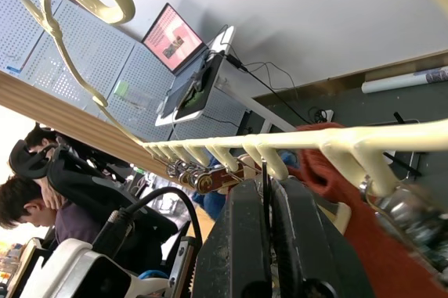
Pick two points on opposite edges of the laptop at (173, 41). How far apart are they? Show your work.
Physical size ~ 23.4 cm
Edge pixels: (154, 21), (190, 58)
Size in pixels = sqrt((190 - 154)**2 + (58 - 21)**2) = 52 px
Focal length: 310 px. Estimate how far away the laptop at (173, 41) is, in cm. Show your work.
Depth = focal length * physical size / size in pixels = 310 * 23.4 / 52 = 139.5 cm
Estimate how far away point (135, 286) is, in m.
0.19
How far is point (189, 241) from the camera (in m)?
0.21
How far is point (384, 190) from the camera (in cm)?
8.4
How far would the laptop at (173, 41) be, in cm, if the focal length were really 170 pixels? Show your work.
Depth = focal length * physical size / size in pixels = 170 * 23.4 / 52 = 76.5 cm
